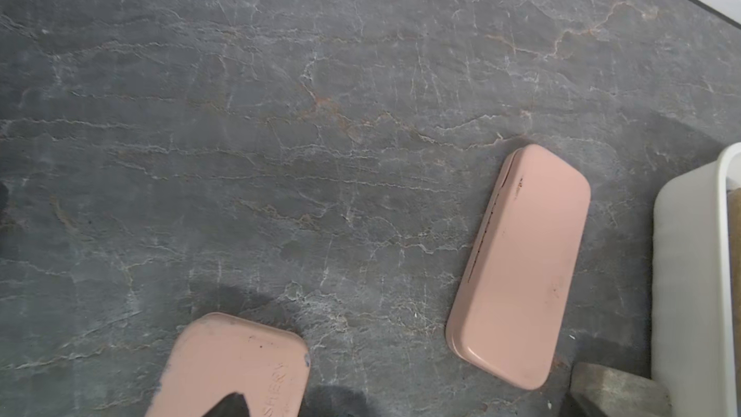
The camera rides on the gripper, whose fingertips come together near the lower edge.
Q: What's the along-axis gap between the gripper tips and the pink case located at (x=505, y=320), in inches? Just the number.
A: 4.5
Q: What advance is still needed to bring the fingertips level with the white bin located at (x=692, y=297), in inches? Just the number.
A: 5.9
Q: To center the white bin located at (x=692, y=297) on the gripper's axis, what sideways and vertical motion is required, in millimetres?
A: right by 222, down by 92
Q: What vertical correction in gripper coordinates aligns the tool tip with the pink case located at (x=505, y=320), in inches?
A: down by 3.1
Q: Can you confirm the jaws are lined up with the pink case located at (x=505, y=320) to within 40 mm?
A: No
